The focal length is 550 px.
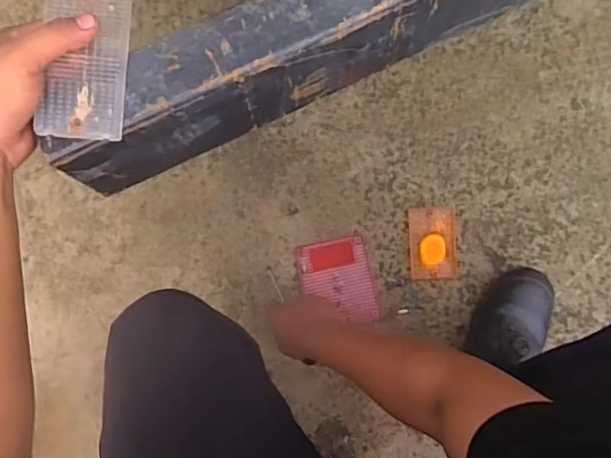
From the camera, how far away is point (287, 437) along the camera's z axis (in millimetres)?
608

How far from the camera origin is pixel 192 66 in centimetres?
44.1

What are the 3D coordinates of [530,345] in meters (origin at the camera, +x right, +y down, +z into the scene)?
(0.335, 0.174, 0.809)

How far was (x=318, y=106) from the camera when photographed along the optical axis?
96.3cm

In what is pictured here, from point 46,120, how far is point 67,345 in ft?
2.019

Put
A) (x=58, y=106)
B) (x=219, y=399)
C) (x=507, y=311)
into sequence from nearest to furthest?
1. (x=58, y=106)
2. (x=219, y=399)
3. (x=507, y=311)

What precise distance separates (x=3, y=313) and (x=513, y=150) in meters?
0.802

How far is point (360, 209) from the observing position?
3.048ft

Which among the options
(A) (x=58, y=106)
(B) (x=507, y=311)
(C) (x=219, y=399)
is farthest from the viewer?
(B) (x=507, y=311)

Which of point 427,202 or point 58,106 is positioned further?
point 427,202

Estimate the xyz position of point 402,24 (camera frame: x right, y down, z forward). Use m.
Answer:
(0.085, -0.178, 0.478)

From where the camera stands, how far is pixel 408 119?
0.946m

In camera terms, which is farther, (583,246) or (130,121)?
(583,246)

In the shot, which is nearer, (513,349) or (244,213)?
(513,349)

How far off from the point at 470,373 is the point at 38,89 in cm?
40.9

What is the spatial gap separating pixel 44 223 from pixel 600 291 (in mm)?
933

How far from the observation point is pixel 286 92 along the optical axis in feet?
1.644

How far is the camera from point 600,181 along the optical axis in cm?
90.5

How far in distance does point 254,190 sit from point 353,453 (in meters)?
0.459

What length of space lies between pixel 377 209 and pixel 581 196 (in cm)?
33.9

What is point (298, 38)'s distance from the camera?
439 millimetres

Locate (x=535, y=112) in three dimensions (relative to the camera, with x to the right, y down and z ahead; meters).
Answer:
(0.394, -0.200, 0.932)

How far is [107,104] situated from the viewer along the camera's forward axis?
42.6 centimetres
